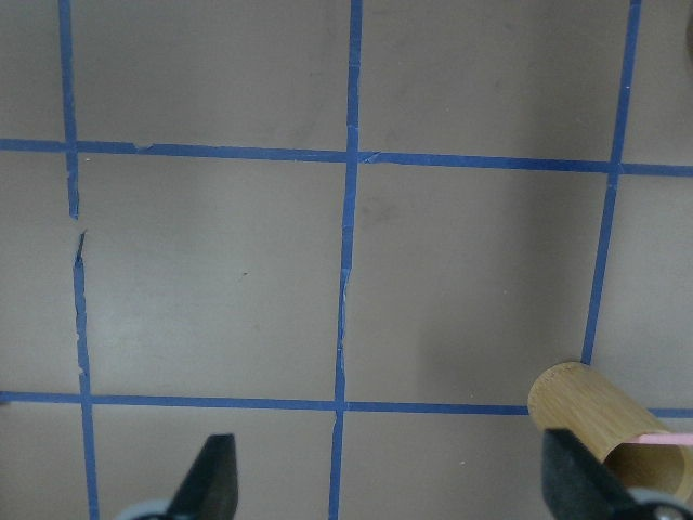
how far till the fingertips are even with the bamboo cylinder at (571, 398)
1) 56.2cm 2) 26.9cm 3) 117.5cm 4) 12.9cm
2)
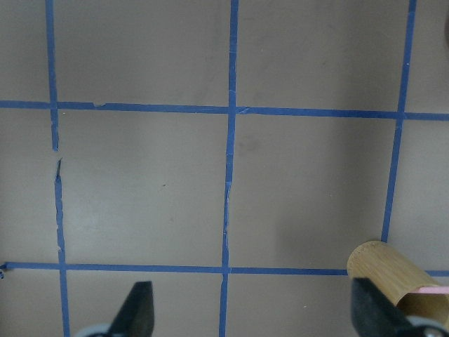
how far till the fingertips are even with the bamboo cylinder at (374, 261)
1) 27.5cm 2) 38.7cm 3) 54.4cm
1)
